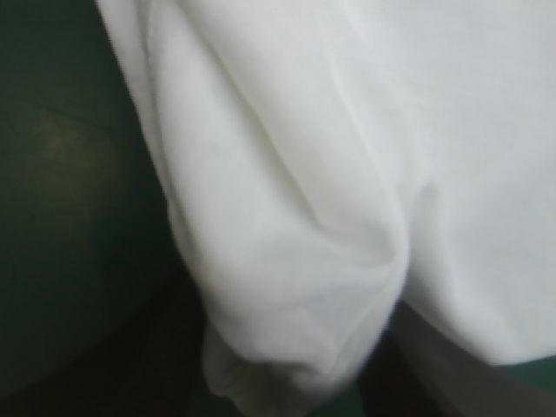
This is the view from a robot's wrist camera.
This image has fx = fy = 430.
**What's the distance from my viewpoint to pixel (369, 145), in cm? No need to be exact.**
10 centimeters

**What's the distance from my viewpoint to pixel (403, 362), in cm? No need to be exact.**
8 centimeters

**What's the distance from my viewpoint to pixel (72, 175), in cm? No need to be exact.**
11 centimeters

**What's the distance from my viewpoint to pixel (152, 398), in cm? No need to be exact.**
8 centimeters

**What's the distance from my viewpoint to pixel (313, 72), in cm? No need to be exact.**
10 centimeters

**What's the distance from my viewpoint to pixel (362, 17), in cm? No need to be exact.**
10 centimeters

